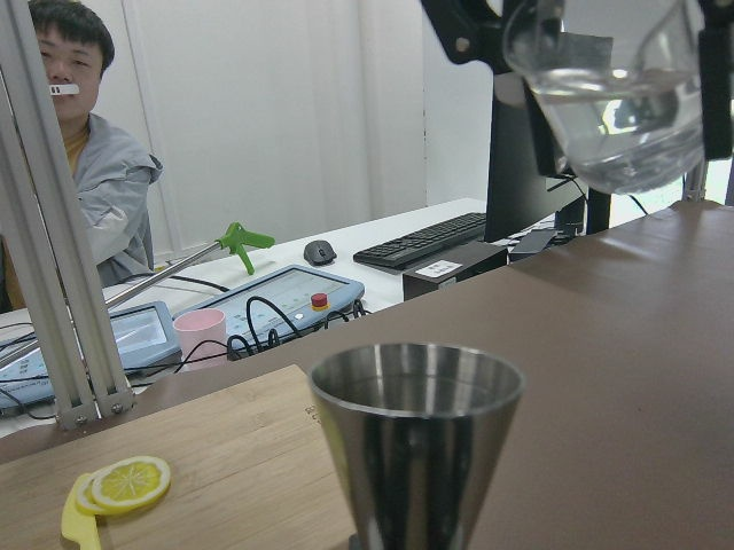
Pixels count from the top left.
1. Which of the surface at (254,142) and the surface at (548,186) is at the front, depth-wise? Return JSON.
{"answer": "surface at (548,186)"}
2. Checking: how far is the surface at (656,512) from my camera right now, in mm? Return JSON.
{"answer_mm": 387}
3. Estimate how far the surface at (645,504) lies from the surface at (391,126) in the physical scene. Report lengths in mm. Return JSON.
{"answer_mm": 2232}
